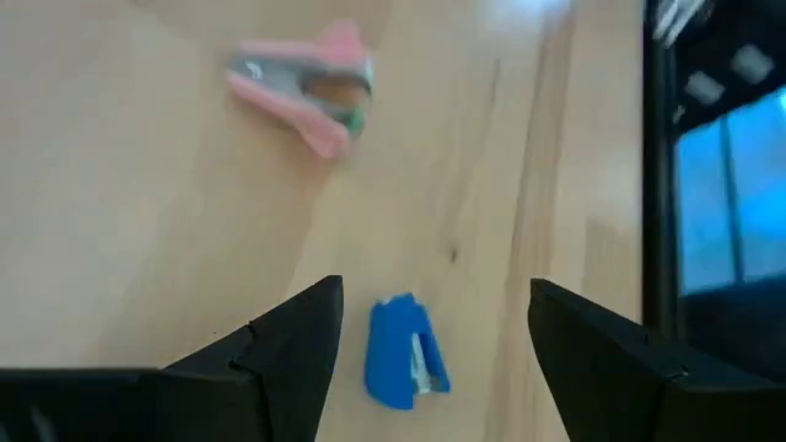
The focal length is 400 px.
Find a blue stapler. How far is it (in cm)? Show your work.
Location: (404, 357)
Endpoints: (381, 301), (413, 402)
Apparent size = √((413 - 381)² + (402 - 301)²) = 106 px
Actual size ≈ 3.9 cm
Distance from the camera = focal length · actual size / apparent size = 400 · 3.9 / 106 = 14.7 cm
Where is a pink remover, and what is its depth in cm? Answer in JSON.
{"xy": [301, 84], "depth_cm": 16.5}
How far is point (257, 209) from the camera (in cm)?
15.0
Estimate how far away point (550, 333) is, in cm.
9.2
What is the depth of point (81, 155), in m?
0.131
